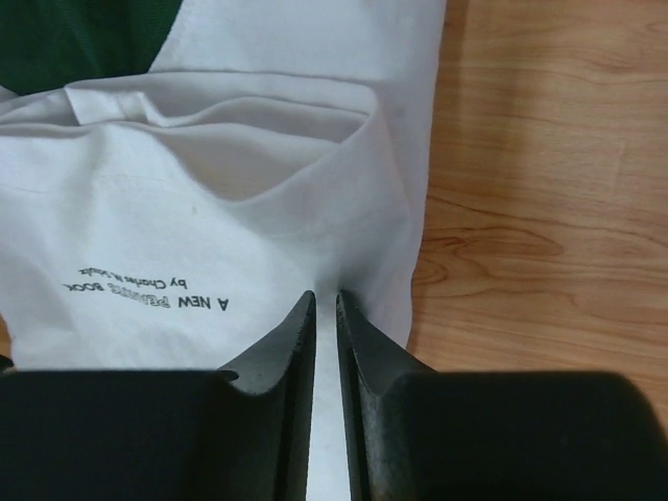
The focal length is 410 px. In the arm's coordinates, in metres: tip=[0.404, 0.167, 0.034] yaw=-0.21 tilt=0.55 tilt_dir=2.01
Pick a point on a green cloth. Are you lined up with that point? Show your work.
Green cloth: pixel (56, 42)
Where the gripper would land: (326, 303)
Error right in the picture ≈ -0.098 m
Error up in the picture ≈ 0.089 m
Picture right, in the arm's axes = (cos(yaw), sin(yaw)) = (cos(-0.21), sin(-0.21)) = (0.978, -0.208)
Picture up, in the arm's axes = (-sin(yaw), cos(yaw)) = (0.208, 0.978)
Move = error right × picture right + error up × picture up = -0.098 × (0.978, -0.208) + 0.089 × (0.208, 0.978) = (-0.077, 0.107) m
Goal = tip + move = (0.404, 0.167) + (-0.077, 0.107) = (0.327, 0.274) m
Length of the move = √((-0.077)² + 0.107²) = 0.132 m
Lined up (within 0.02 m)? 0.132 ≥ 0.02, so no
